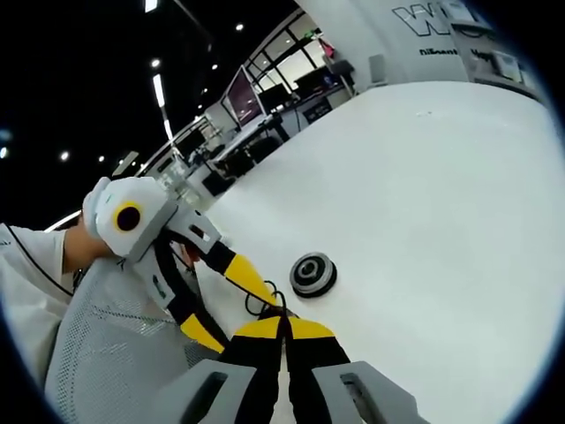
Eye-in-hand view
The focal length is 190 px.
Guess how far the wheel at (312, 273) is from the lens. 15.7 centimetres
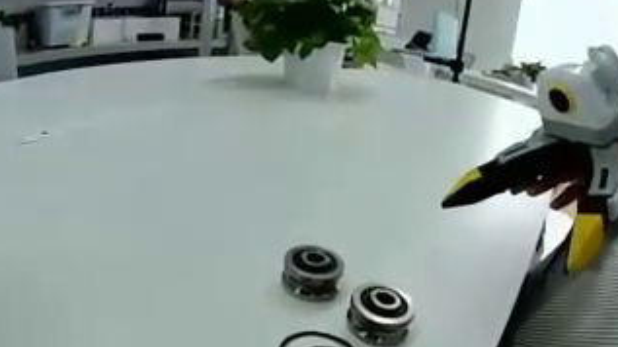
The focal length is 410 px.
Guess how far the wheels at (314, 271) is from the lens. 27.3 centimetres
